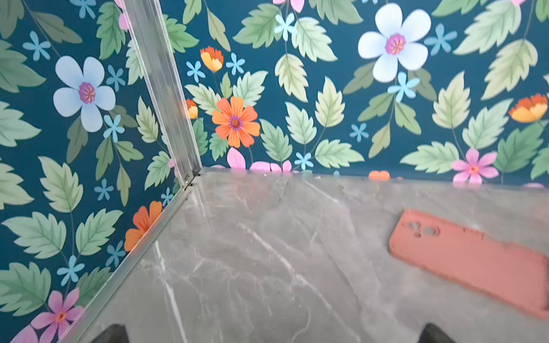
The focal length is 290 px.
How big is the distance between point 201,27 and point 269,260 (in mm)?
338

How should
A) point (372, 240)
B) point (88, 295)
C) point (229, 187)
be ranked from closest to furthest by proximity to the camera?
1. point (372, 240)
2. point (88, 295)
3. point (229, 187)

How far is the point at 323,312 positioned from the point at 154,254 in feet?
0.746

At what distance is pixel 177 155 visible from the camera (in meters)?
0.559

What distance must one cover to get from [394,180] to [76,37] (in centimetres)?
48.2

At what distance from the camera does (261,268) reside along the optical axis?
13.32 inches

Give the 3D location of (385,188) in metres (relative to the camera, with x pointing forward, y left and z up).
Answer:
(0.443, -0.168, -0.025)

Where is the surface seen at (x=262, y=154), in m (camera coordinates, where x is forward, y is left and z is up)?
(0.529, 0.022, 0.028)

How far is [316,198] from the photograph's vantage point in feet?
1.454

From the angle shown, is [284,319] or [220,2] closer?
[284,319]

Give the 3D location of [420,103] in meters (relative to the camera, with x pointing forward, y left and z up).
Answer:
(0.421, -0.210, 0.092)

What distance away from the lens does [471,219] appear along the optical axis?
36.9 centimetres

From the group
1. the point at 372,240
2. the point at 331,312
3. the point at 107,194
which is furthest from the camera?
the point at 107,194

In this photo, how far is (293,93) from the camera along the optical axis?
0.461 metres

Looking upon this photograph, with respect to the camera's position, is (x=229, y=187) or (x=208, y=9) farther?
(x=229, y=187)

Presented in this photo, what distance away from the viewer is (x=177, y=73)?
0.498m

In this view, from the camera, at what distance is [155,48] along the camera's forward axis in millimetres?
476

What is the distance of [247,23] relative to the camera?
1.403 feet

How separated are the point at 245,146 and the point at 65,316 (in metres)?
0.339

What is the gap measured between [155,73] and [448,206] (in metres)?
0.486

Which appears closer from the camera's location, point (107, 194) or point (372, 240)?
point (372, 240)

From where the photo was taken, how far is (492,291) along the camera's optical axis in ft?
0.935

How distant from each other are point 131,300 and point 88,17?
0.344 metres
